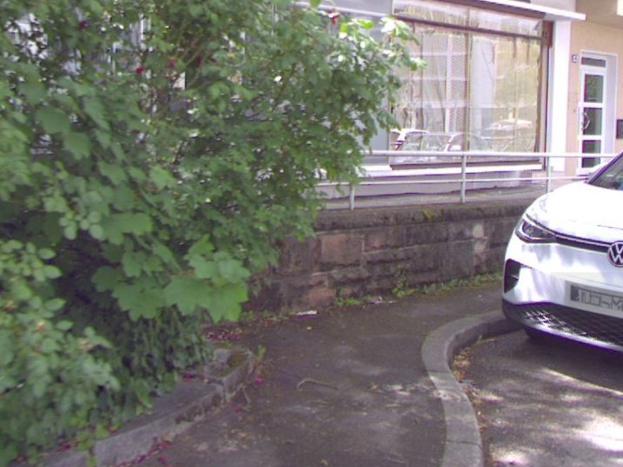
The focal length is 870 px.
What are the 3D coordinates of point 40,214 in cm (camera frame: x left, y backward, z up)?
(92, -287, 6)

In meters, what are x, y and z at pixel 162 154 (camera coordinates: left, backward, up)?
(0.61, -3.48, 0.31)

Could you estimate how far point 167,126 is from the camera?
3.34 metres

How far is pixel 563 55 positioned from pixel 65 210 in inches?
605

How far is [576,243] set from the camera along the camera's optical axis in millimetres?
5740

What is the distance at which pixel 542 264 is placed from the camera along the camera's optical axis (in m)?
5.89

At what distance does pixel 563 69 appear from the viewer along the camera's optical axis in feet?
55.1

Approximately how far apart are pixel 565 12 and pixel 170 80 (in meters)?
13.8

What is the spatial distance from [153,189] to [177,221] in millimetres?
242

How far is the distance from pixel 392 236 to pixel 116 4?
12.1 feet

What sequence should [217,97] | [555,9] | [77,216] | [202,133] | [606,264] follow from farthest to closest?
[555,9] → [606,264] → [217,97] → [202,133] → [77,216]

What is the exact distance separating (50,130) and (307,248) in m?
3.17

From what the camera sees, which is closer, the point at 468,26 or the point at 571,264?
the point at 571,264

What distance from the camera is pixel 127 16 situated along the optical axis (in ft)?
11.9

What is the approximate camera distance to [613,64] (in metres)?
18.7

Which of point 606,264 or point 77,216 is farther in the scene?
point 606,264

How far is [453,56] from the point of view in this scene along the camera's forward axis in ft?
44.1

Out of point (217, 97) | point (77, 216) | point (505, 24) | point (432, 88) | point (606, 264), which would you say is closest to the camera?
point (77, 216)

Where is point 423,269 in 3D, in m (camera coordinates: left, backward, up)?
(-0.87, -7.16, -0.26)

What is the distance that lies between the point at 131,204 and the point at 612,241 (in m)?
3.46

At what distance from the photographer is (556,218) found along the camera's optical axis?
19.4ft

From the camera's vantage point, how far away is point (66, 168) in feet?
10.6

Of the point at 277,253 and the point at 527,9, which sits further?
the point at 527,9
